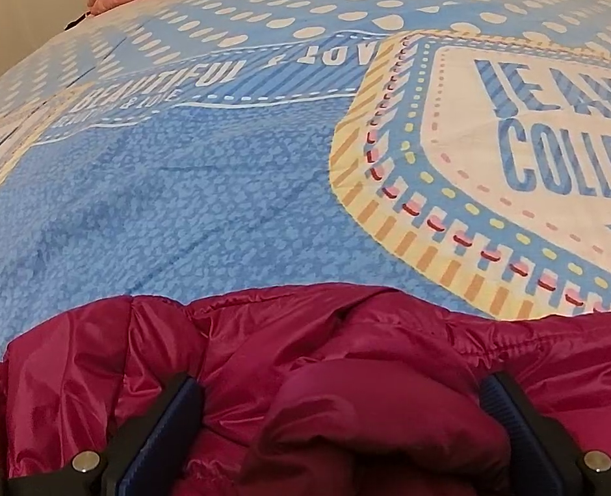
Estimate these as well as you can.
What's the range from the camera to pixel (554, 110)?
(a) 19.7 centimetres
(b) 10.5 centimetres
(a)
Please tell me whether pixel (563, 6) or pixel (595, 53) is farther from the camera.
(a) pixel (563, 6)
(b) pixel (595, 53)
(a)
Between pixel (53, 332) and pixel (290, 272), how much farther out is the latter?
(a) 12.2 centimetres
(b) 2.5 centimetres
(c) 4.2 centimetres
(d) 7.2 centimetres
(c)
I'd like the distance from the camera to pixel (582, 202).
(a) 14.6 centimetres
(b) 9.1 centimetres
(a)
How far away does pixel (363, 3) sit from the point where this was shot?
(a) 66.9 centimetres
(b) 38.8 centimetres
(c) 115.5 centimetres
(b)
